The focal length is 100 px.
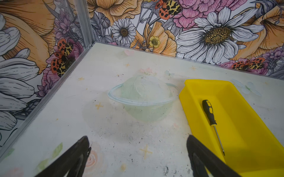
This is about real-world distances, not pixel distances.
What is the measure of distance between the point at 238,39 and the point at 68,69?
0.795m

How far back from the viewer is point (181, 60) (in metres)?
0.532

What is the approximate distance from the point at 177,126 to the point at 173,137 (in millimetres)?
34

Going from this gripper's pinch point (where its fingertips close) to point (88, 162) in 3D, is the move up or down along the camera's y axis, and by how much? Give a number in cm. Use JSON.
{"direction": "down", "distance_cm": 11.8}

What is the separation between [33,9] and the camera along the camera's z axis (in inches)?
10.93

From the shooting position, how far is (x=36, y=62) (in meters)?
0.314

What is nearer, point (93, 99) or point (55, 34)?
point (93, 99)

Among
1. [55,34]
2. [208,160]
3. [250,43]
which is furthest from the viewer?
[250,43]

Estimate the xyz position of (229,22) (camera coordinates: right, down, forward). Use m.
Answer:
(0.390, -0.253, 0.425)

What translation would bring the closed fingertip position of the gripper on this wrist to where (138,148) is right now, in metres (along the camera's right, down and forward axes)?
(-0.002, 0.104, 0.168)

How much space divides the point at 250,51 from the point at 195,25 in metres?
0.316

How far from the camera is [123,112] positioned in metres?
0.316

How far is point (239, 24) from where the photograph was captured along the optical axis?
0.425m

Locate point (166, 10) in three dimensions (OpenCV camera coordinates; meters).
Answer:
(0.119, -0.304, 0.431)

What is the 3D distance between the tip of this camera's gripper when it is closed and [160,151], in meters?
0.211

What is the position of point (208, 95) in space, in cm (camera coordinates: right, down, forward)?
(27.4, 3.7, 39.4)

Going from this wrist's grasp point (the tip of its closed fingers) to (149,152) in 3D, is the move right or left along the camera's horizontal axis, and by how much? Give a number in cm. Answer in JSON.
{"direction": "right", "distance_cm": 2.9}

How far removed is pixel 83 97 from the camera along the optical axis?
13.09 inches

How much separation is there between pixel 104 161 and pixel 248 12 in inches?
27.42

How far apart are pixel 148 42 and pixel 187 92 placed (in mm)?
346

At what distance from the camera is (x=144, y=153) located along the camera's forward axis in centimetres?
25.6

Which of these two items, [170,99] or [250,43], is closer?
[170,99]

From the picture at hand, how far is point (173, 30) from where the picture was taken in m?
0.480

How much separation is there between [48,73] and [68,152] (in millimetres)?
410

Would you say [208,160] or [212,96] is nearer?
[208,160]

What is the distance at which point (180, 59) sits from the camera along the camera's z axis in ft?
1.897

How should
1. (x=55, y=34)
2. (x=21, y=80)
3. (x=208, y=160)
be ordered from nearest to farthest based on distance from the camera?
(x=208, y=160), (x=21, y=80), (x=55, y=34)
